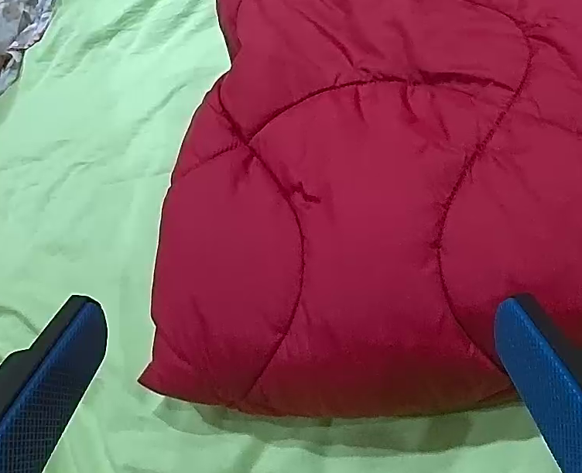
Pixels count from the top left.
What is the true 3D distance from the green sheet at [77, 113] to the red quilted garment at [510, 166]? Use cm. Digits only.
40.6

Which lies at the greater depth: the green sheet at [77, 113] or the red quilted garment at [510, 166]?
green sheet

Straight-line distance, the spot at [532, 272] to the spot at [114, 403]? Use cm. Digits only.
24.8

